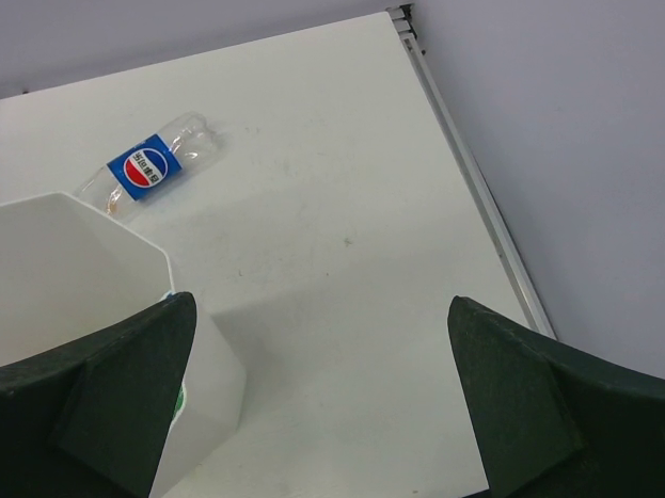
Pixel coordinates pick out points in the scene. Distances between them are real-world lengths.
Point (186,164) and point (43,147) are 22.4 cm apart.
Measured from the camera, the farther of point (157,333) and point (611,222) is point (611,222).
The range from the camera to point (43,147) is 61.2 cm.
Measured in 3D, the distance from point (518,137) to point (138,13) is 55.4 cm.
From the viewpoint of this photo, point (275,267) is 54.2 cm away.
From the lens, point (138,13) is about 59.7 cm away.
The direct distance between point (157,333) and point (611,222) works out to 44.2 cm.
